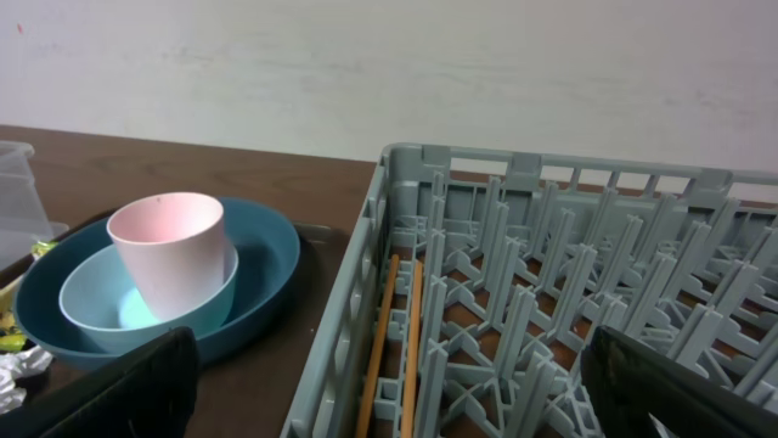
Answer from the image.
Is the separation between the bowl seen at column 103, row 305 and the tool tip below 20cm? no
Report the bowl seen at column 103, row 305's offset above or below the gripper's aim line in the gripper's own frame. down 11.0cm
